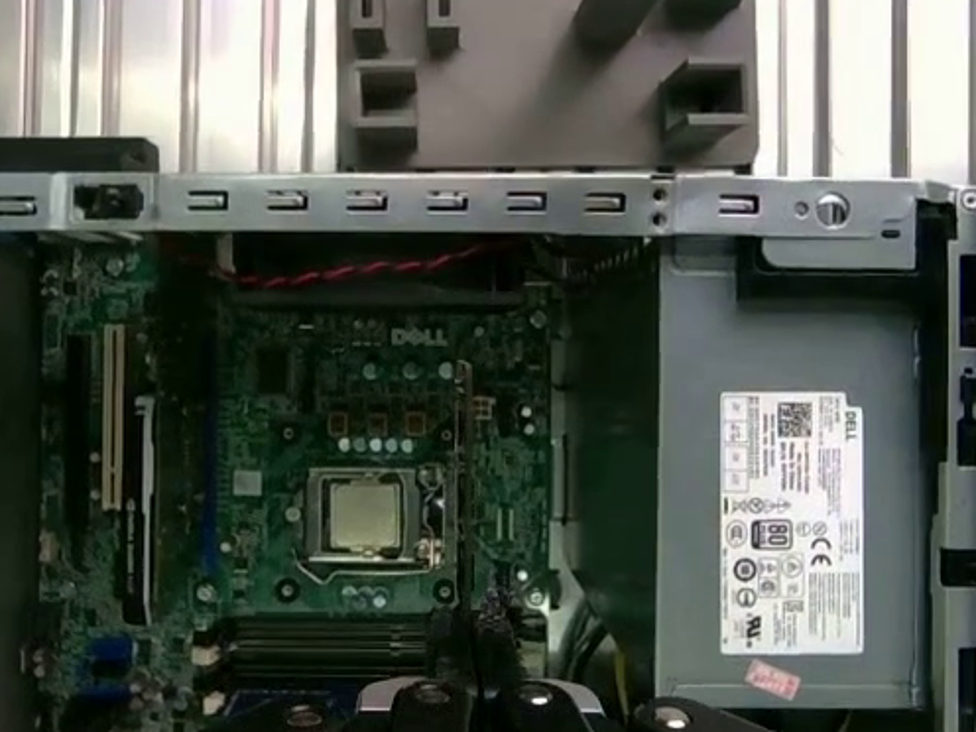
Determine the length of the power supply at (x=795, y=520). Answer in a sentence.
Along its longest axis, the power supply at (x=795, y=520) measures 11.5 centimeters.
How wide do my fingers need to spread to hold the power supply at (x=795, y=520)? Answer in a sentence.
The true width of the power supply at (x=795, y=520) is 7.7 centimeters.
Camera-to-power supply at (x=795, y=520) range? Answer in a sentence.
The camera's distance to the power supply at (x=795, y=520) comes out to 22.9 centimeters.
